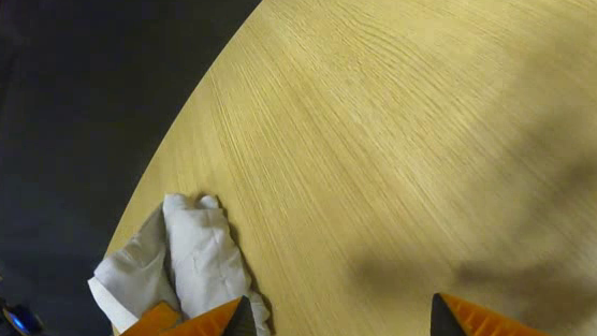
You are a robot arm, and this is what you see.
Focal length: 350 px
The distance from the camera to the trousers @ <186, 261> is 33.0 cm.
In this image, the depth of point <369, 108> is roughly 26.9 cm.
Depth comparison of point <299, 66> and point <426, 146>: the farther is point <299, 66>.
